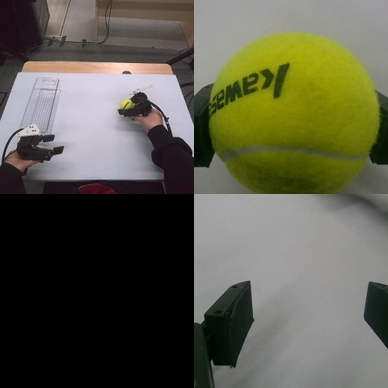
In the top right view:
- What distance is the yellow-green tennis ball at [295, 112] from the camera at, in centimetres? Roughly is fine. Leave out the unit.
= 5
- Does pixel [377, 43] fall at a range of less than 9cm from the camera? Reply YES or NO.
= NO
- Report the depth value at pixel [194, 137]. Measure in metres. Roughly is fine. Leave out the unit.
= 0.07
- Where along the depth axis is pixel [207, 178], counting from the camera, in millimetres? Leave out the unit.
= 110
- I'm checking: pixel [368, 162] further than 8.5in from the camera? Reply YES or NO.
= NO
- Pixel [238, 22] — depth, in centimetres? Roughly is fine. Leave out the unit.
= 15
